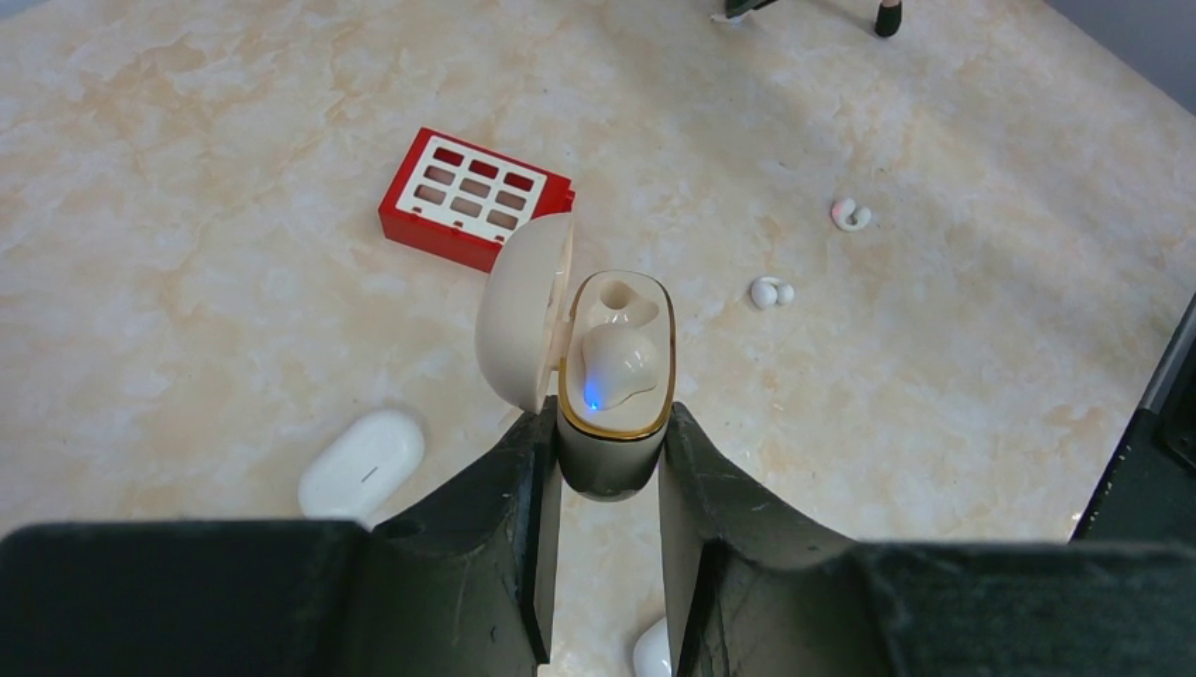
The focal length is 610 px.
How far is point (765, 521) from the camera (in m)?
0.08
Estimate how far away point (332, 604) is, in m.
0.03
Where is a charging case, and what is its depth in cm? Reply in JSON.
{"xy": [617, 425], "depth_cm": 11.3}
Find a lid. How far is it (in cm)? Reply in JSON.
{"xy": [523, 315], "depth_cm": 11.4}
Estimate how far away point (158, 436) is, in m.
0.31
